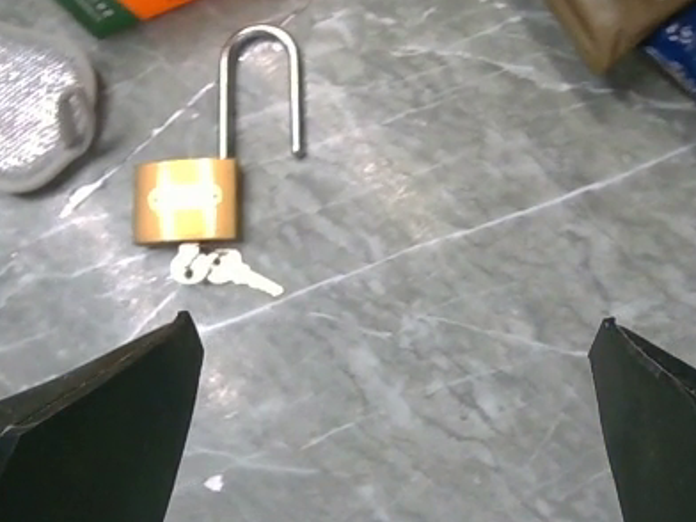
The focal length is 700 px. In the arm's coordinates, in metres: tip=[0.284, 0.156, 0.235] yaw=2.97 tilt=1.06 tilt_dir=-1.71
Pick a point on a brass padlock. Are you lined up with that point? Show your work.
Brass padlock: pixel (185, 196)
Where the gripper would land if it went straight down: (437, 368)
Offset right in the picture ~ -0.135 m
Offset up in the picture ~ 0.090 m
Picture right, in the arm's axes = (cos(yaw), sin(yaw)) = (cos(2.97), sin(2.97)) = (-0.985, 0.171)
Picture up, in the arm's axes = (-sin(yaw), cos(yaw)) = (-0.171, -0.985)
Move = offset right * picture right + offset up * picture up = -0.135 * (-0.985, 0.171) + 0.090 * (-0.171, -0.985) = (0.118, -0.112) m
New position = tip + move = (0.284, 0.156) + (0.118, -0.112) = (0.402, 0.044) m
Distance to move = sqrt(0.118**2 + (-0.112)**2) = 0.163 m
Lined up (within 0.02 m)? 0.163 >= 0.02, so no
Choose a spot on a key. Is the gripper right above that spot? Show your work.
Key: pixel (229, 268)
Where the gripper would land if it went straight down: (437, 368)
Offset right in the picture ~ -0.114 m
Offset up in the picture ~ 0.053 m
Picture right, in the arm's axes = (cos(yaw), sin(yaw)) = (cos(2.97), sin(2.97)) = (-0.985, 0.171)
Picture up, in the arm's axes = (-sin(yaw), cos(yaw)) = (-0.171, -0.985)
Move = offset right * picture right + offset up * picture up = -0.114 * (-0.985, 0.171) + 0.053 * (-0.171, -0.985) = (0.103, -0.072) m
New position = tip + move = (0.284, 0.156) + (0.103, -0.072) = (0.387, 0.084) m
Distance to move = sqrt(0.103**2 + (-0.072)**2) = 0.126 m
Lined up (within 0.02 m)? 0.126 >= 0.02, so no
